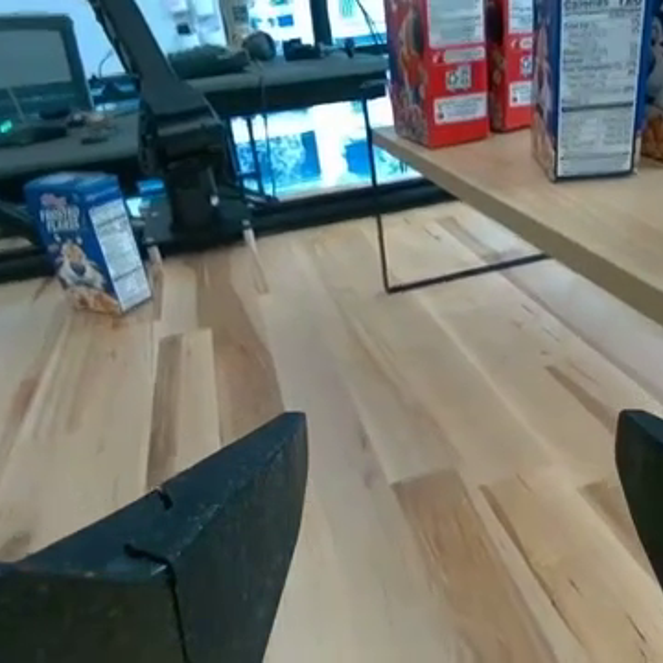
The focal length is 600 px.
What's the approach-axis offset to the red cardboard mini cereal box @ (435, 26) from the fingertips? about 302 millimetres
Would the jaws have to travel up or down in the wrist-cam image to be aimed directly at the red cardboard mini cereal box @ (435, 26)? up
